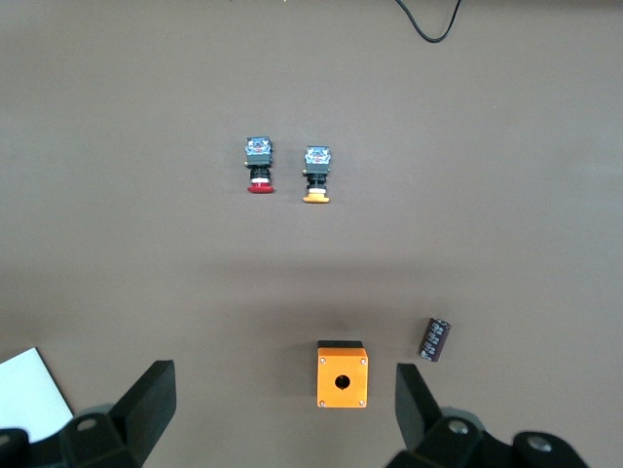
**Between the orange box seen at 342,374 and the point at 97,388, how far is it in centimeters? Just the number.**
40.0

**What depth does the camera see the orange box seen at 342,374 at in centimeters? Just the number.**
54.3

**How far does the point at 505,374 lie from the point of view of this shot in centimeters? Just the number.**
60.8

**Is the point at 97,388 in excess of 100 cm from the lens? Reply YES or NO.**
NO

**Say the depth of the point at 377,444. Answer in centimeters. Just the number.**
61.8

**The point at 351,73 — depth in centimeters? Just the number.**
56.0

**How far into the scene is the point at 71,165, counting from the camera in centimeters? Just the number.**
57.1

